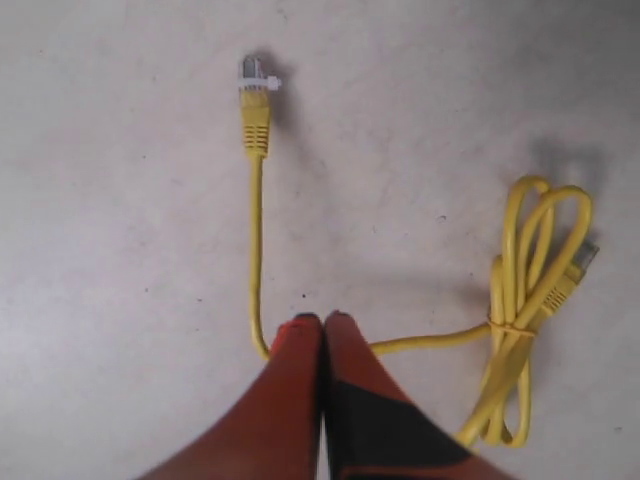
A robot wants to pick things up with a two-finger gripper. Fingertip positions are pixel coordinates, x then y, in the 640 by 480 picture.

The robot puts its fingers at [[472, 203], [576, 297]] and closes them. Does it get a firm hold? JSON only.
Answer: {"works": true}

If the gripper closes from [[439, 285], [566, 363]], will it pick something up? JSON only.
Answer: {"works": true}

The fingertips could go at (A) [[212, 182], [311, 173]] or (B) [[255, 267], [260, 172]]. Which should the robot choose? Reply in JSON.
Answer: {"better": "A", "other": "too_narrow"}

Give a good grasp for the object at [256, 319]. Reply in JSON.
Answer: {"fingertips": [[223, 213], [291, 211]]}

